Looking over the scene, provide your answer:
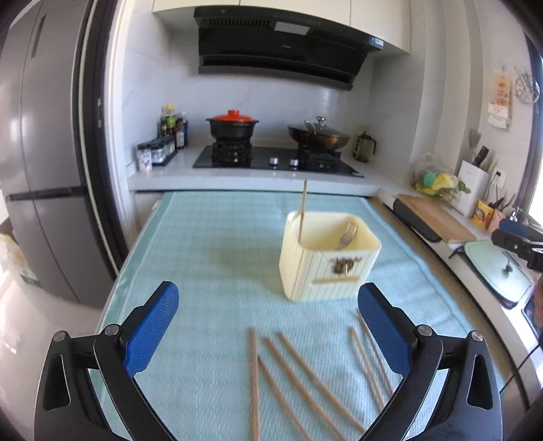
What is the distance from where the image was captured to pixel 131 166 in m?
0.68

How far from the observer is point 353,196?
0.84 meters

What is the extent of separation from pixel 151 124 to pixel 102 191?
0.43 metres

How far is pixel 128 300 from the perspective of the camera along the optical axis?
31.7 cm

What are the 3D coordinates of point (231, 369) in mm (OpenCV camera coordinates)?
(-56, 214, 254)

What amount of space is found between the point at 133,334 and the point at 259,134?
50.14 inches

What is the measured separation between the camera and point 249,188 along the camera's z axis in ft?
2.48

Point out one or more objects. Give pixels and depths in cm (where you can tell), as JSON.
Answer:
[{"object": "wok", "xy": [317, 135], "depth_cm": 86.8}, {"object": "red-lidded pot", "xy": [232, 126], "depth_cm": 85.6}, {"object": "cream ribbed utensil holder", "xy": [326, 261], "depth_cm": 32.8}, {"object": "metal fork", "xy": [346, 235], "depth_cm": 43.6}, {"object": "fridge", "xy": [44, 158]}, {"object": "light blue mat", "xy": [212, 256], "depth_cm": 46.2}]

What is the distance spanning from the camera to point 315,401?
21.4 cm

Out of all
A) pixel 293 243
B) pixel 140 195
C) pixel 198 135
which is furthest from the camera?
pixel 198 135

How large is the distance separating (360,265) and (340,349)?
0.15 meters

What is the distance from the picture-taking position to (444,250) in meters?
0.49

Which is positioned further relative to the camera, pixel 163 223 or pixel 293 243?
pixel 163 223

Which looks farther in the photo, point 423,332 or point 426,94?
point 426,94

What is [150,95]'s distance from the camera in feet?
2.50

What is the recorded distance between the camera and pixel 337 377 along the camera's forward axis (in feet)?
0.82

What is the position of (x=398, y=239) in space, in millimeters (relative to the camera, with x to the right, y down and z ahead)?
(405, 60, 604)

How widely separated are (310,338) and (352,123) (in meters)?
1.31
